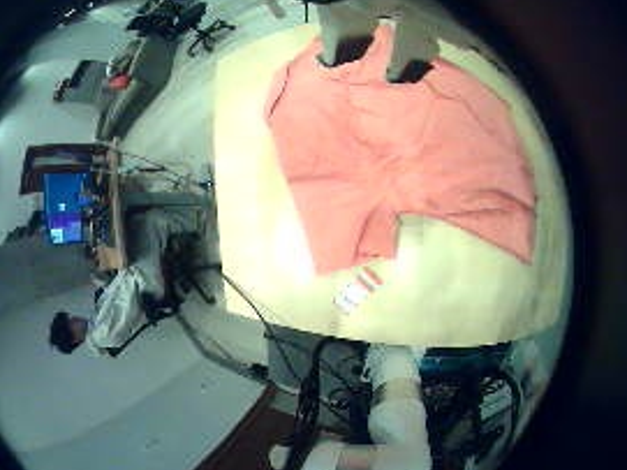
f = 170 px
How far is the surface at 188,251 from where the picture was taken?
About 1364 mm
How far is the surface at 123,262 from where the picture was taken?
About 503 mm
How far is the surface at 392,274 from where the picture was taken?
About 297 mm
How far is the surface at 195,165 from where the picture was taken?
About 1315 mm
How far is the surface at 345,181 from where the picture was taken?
About 300 mm
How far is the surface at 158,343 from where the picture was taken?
About 1070 mm
